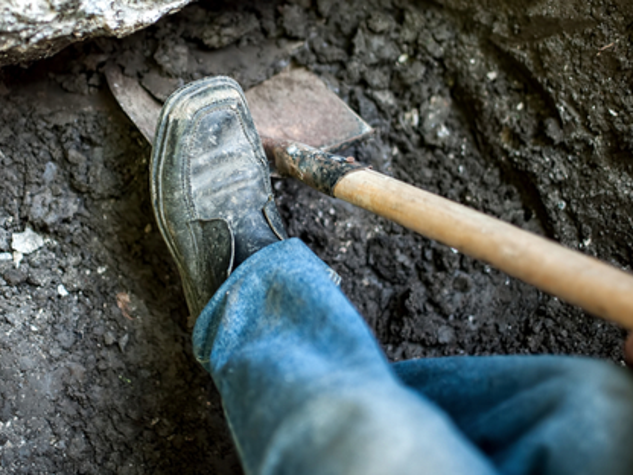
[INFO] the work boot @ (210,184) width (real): 12 cm
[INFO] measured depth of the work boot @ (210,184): 87 cm
